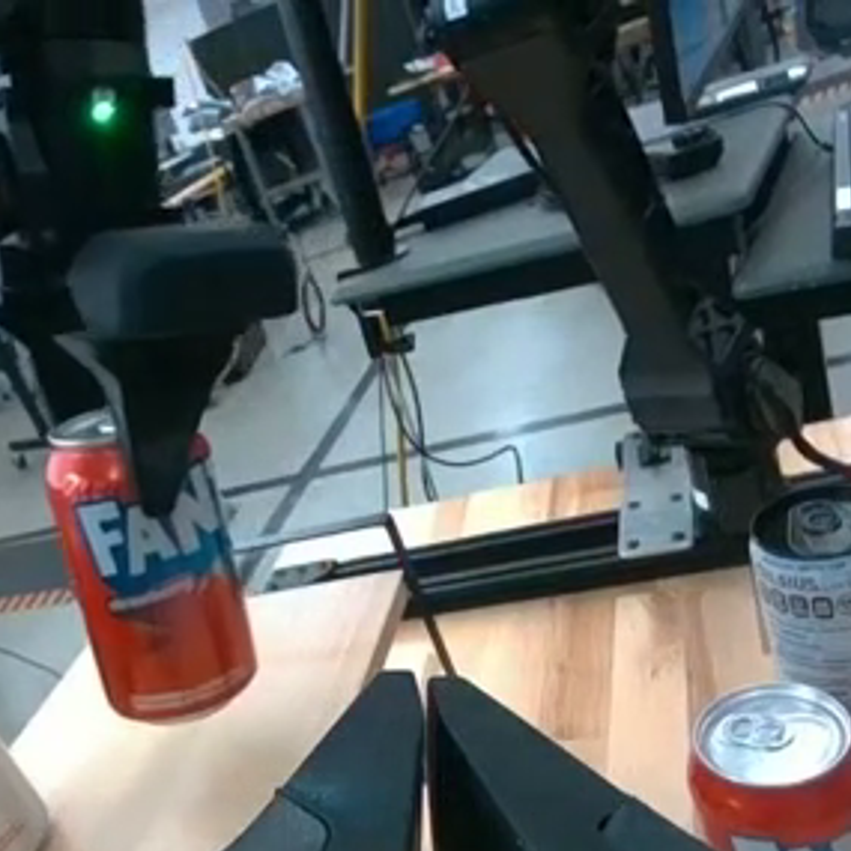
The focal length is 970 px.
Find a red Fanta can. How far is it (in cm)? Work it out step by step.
Position in the image: (153, 583)
Opposite edges: (112, 423), (192, 717)
Span in the image = √((192 − 112)² + (717 − 423)²) = 305 px
Actual span ≈ 12.3 cm
Depth = focal length × actual span ÷ span in the image = 970 × 12.3 ÷ 305 = 39.1 cm
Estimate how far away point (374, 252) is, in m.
1.11
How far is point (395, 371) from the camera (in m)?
1.25
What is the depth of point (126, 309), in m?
0.27
